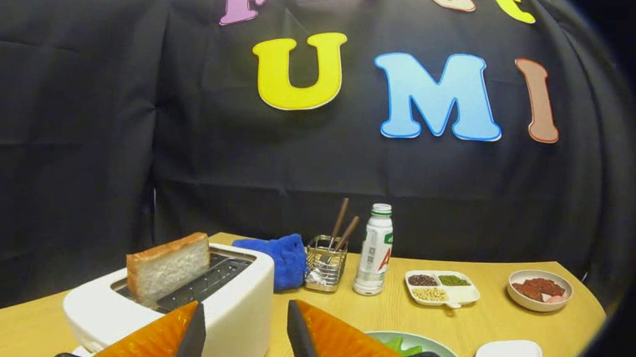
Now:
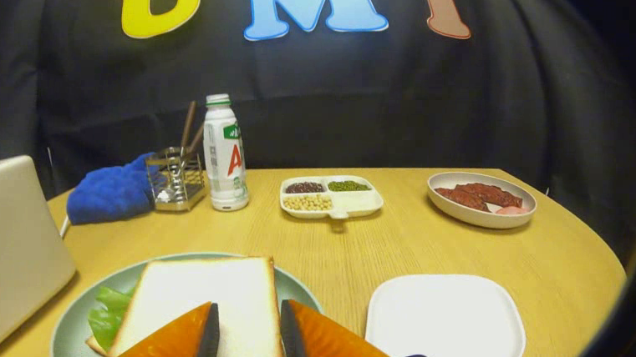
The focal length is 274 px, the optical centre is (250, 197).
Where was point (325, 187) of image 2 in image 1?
[437, 280]
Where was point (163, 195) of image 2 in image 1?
[313, 276]
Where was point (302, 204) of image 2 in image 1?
[426, 295]
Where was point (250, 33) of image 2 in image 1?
[386, 129]
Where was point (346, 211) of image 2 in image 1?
[457, 302]
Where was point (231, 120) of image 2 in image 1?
[390, 229]
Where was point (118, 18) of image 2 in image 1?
[254, 79]
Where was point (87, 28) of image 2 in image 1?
[218, 82]
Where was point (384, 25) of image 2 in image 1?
[497, 135]
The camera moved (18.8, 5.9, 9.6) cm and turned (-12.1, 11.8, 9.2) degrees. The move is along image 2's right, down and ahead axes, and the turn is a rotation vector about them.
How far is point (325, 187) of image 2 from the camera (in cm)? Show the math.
Match in image 1: (437, 280)
Lens distortion: too large to triangulate
Depth by eye: about 47.2 cm
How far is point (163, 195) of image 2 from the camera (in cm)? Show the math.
Match in image 1: (313, 276)
Lens distortion: too large to triangulate
Depth by eye: about 46.2 cm
